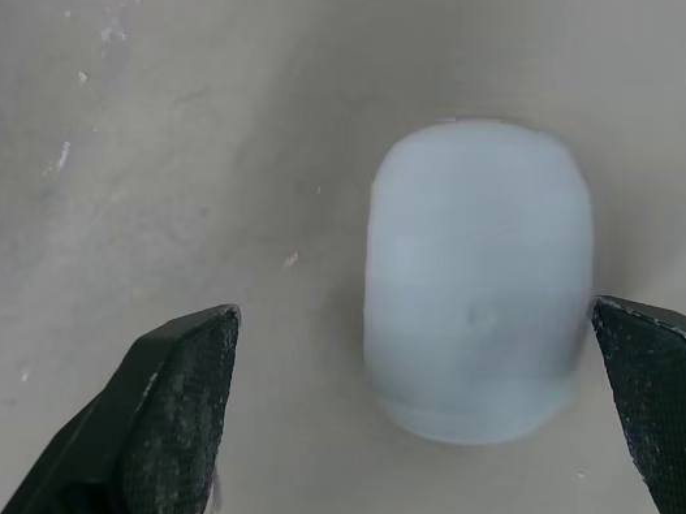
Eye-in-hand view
[request] So which is further, the lid at column 477, row 298 or the point at column 454, row 108?
[reply] That's the point at column 454, row 108.
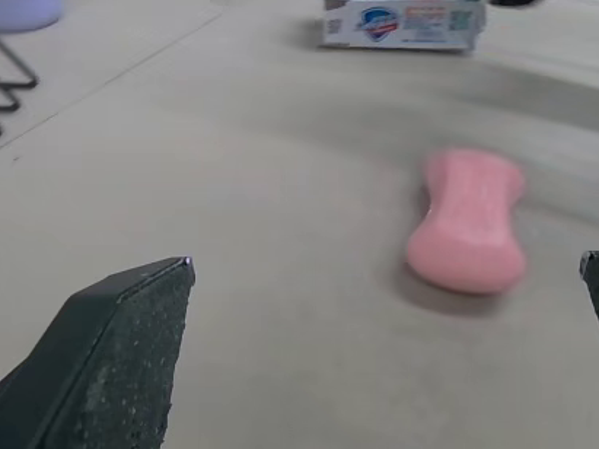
[request] So which is further, the soap pack at column 402, row 9 or the point at column 461, row 379?
[reply] That's the soap pack at column 402, row 9.
